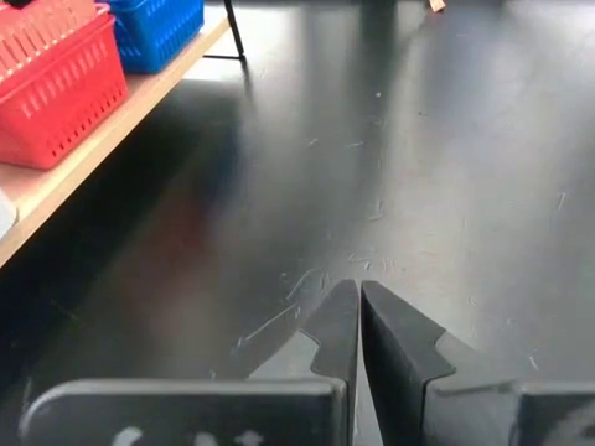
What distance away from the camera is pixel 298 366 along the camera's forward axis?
6.1cm

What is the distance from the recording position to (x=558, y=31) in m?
0.382

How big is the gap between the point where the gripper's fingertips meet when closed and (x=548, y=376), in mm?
141

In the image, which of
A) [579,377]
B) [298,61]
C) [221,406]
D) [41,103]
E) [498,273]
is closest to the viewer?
[221,406]

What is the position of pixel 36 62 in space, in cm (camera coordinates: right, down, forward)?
(-16.2, -10.0, 25.9)

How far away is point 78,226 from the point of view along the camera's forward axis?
1.002ft

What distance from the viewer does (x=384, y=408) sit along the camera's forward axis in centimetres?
7.8

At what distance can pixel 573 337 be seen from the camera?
0.195 meters

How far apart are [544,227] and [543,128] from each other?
102mm

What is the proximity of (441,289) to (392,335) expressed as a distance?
16.7cm

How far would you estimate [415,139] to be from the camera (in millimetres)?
310

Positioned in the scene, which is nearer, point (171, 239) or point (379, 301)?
point (379, 301)

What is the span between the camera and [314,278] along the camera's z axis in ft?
0.798

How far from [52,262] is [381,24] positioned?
395 mm

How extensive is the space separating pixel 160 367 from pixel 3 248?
0.423 ft

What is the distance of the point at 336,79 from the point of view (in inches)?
15.02

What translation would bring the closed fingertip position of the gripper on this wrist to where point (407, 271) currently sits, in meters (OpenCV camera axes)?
(0.049, 0.009, 0.127)

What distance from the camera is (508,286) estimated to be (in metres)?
0.218

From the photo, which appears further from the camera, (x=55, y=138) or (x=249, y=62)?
(x=249, y=62)

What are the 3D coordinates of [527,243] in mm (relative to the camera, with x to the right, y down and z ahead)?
(140, 12, 234)

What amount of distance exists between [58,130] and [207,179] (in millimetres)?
104

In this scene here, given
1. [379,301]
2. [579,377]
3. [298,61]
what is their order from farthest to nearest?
[298,61] > [579,377] > [379,301]

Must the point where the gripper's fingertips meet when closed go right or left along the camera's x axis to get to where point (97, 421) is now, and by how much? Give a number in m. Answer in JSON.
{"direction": "left", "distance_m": 0.035}

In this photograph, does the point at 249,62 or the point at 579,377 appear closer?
the point at 579,377

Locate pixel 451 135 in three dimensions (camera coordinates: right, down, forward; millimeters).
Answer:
(121, -68, 307)

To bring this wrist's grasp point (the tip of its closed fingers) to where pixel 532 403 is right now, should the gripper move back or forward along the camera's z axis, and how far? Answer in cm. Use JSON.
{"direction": "back", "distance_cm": 7.5}

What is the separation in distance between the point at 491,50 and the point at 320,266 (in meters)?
0.293
